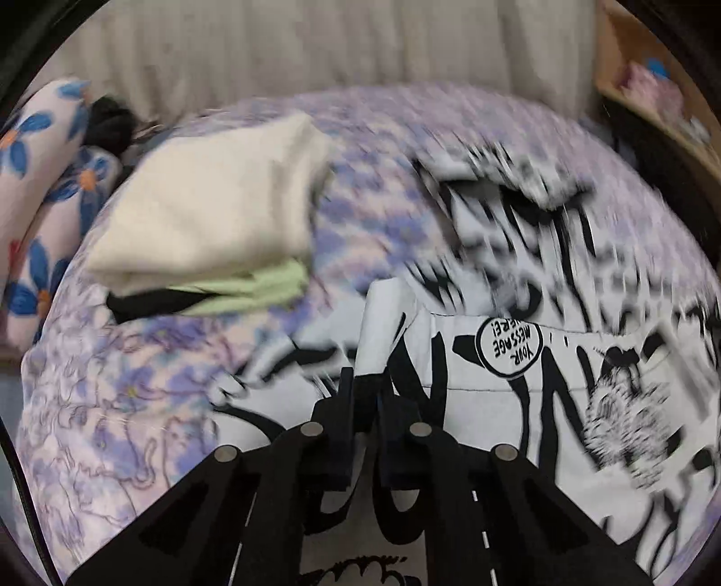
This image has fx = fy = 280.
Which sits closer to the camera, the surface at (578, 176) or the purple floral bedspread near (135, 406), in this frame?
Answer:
the purple floral bedspread near (135, 406)
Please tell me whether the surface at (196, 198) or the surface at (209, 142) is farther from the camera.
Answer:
the surface at (209, 142)
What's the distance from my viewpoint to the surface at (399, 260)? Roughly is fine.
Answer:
approx. 0.26 m
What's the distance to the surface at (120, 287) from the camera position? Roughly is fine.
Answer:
approx. 0.20 m
